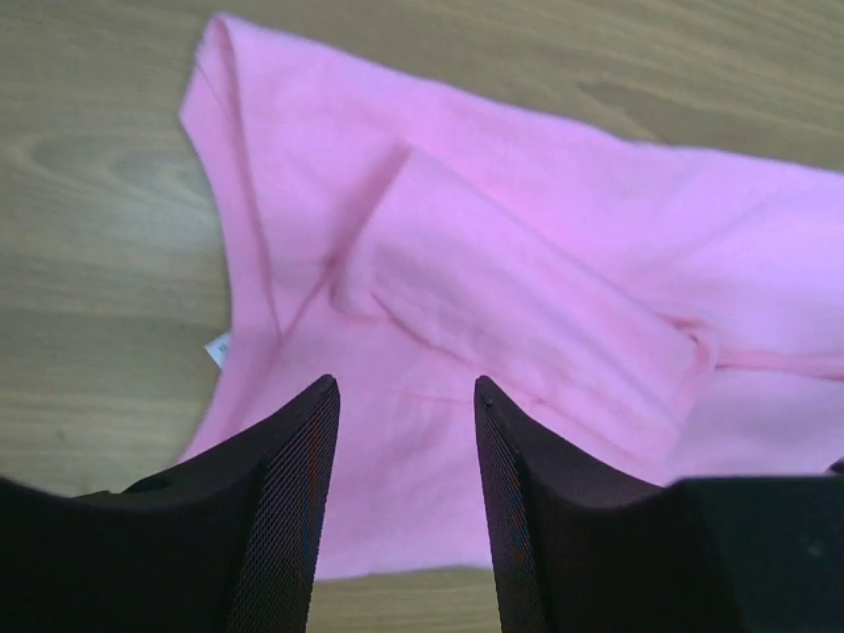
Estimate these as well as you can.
How far do I shift left or right to line up with the pink cloth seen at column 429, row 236?
right: 8 mm
How far does the small white label sit to either side of the jaws?
left: 79 mm
Forward distance along the gripper's axis, fingertips to the pink cloth?
82 mm
Would a 100 mm advance of the TCP along its approach vector fall short of the small white label? Write 1 for yes and 0 for no.
0
